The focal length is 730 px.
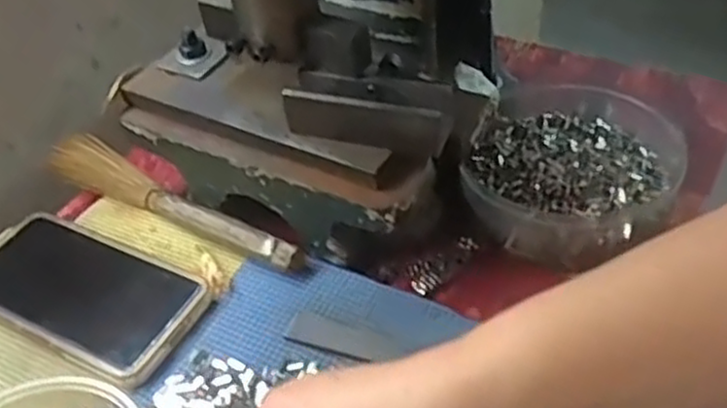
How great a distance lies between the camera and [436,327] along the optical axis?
40.9 centimetres

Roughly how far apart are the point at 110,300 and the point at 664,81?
0.44 meters

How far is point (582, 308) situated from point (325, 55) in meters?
0.21

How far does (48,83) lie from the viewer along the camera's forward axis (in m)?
0.65

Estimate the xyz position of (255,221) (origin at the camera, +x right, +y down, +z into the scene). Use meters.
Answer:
(-0.069, 0.011, 0.466)

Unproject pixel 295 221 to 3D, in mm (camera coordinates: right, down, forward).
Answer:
(-41, 11, 445)

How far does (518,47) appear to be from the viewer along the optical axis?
2.034ft

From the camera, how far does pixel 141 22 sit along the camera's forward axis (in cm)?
64.5

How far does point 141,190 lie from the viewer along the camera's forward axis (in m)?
0.50

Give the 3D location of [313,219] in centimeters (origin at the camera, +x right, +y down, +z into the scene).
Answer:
(-3.0, 0.9, 43.4)

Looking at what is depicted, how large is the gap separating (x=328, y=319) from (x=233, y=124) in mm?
130

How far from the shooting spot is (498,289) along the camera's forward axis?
0.44m

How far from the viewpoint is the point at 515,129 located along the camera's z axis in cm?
51.4

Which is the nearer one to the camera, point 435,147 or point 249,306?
point 435,147

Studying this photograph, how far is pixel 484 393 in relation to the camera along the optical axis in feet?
0.87

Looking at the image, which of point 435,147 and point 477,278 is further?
point 477,278

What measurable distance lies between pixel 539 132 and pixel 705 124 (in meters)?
0.13

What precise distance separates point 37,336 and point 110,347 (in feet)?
0.16

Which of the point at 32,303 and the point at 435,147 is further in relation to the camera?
the point at 32,303

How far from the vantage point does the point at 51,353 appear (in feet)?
1.39
